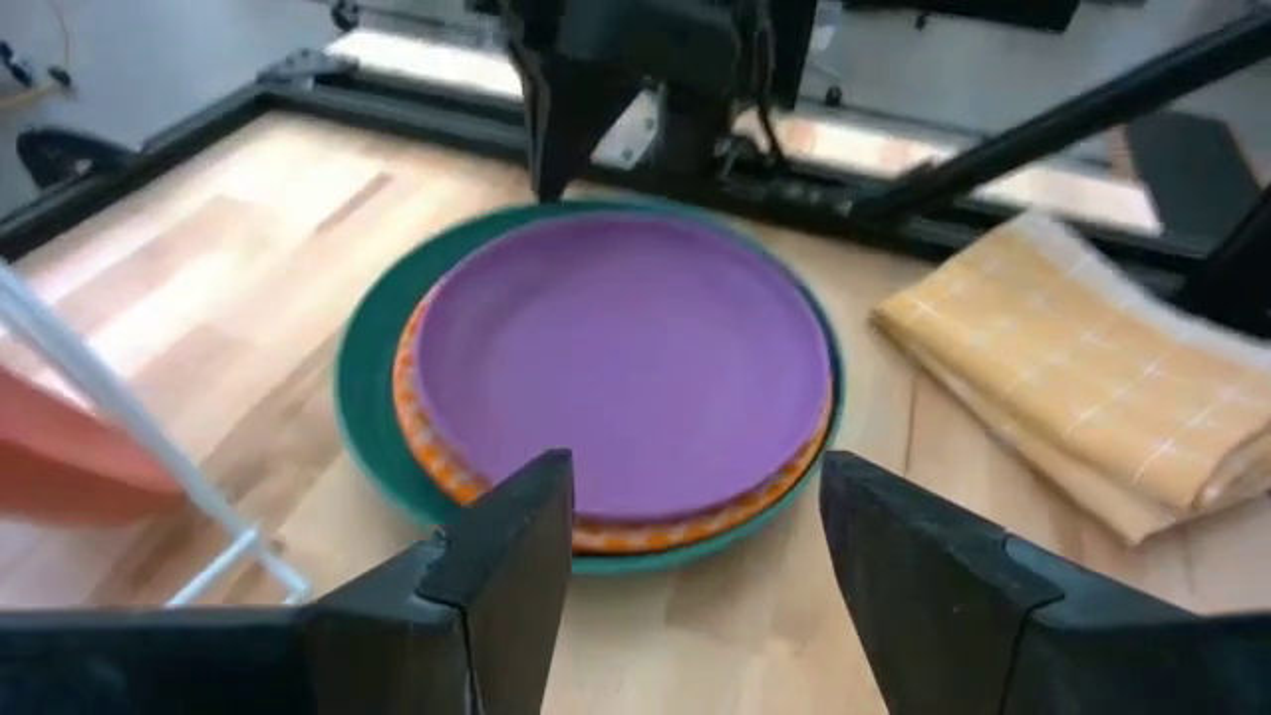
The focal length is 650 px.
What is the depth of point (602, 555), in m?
0.253
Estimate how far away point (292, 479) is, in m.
0.306
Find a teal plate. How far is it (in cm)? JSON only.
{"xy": [368, 346], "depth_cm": 31.9}
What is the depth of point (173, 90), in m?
2.263
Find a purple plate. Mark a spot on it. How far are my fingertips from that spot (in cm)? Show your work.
Where the fingertips would meet: pixel (701, 476), depth ≈ 11.0 cm
Purple plate: pixel (624, 346), depth ≈ 33.2 cm
Forward = object depth - fingertip depth = 33.2 - 11.0 = 22.2 cm
Right of the fingertips ≈ -1.9 cm
Down from the fingertips ≈ -2.8 cm
Distance = sqrt(forward^2 + right^2 + down^2) = sqrt(22.2^2 + (-1.9)^2 + (-2.8)^2) = 22.5 cm
